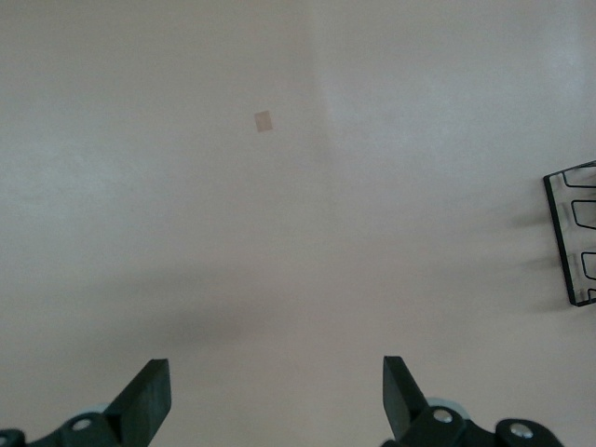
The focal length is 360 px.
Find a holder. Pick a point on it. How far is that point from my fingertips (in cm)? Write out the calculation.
Where the fingertips would meet: pixel (278, 364), depth ≈ 16.4 cm
Holder: pixel (572, 237), depth ≈ 59.0 cm
Forward = object depth − fingertip depth = 59.0 − 16.4 = 42.6 cm
Right of the fingertips ≈ 45.8 cm
Down from the fingertips ≈ -4.7 cm
Total distance = √(forward² + right² + down²) = √(42.6² + 45.8² + (-4.7)²) = 62.7 cm
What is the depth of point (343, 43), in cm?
55.4
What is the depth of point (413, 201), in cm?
58.0
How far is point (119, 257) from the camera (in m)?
0.580
